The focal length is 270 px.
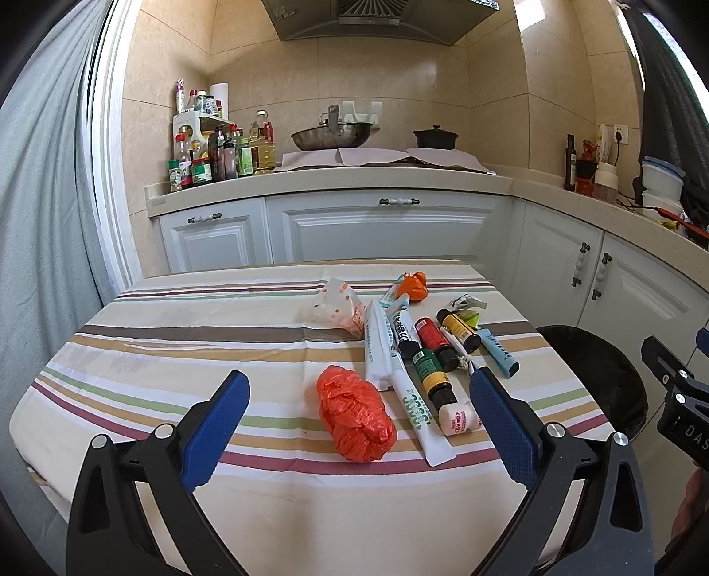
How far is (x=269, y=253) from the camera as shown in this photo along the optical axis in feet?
2.618

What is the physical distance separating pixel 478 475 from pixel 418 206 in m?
0.748

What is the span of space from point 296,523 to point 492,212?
36.65 inches

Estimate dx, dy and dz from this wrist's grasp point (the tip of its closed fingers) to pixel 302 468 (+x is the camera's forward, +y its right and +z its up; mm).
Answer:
(36, -40, -90)

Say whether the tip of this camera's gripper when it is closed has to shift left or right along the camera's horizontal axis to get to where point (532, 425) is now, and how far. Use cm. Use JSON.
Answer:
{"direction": "right", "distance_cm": 5.6}

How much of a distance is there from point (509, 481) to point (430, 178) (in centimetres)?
76.2

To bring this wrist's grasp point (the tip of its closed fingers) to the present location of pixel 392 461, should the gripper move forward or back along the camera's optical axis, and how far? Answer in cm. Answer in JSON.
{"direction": "forward", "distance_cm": 4.2}

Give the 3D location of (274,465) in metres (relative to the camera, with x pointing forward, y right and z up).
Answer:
(0.167, -0.063, -0.125)

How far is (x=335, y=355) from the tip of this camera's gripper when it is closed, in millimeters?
160

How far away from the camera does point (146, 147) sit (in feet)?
1.930

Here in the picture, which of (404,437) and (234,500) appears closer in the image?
(234,500)

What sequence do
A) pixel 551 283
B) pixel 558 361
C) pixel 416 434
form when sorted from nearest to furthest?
pixel 416 434 → pixel 558 361 → pixel 551 283

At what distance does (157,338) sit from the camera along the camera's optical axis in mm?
304

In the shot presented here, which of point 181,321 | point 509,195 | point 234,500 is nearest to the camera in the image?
point 234,500

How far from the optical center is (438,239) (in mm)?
831

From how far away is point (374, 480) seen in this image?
6.24 inches

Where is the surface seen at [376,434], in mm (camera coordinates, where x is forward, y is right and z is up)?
(160, 12, -89)

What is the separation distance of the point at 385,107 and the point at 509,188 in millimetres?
739

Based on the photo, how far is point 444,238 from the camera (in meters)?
0.831

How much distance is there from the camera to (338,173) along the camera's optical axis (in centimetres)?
69.8

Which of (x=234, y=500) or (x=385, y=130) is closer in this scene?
(x=234, y=500)

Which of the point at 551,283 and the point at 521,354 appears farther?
the point at 551,283

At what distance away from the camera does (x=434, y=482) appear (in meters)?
0.153

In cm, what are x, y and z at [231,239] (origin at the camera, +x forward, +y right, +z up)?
(75.8, -39.1, 17.7)

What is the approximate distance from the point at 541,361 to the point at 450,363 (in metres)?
0.118

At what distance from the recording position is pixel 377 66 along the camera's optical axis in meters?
0.962

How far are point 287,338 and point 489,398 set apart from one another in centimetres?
26.0
